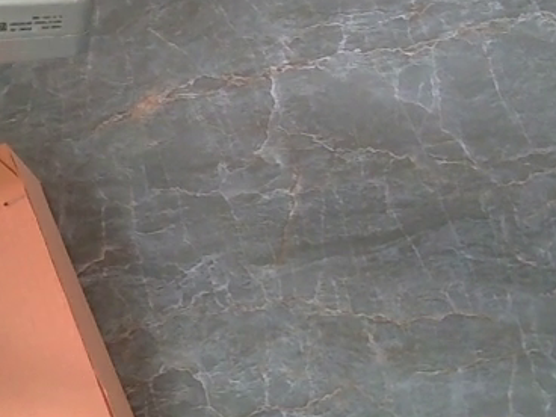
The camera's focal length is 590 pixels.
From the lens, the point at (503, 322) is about 227 millimetres away.
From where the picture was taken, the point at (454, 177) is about 249 millimetres away.
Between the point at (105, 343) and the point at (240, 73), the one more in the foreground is the point at (105, 343).
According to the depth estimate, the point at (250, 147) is 266 millimetres from the camera.
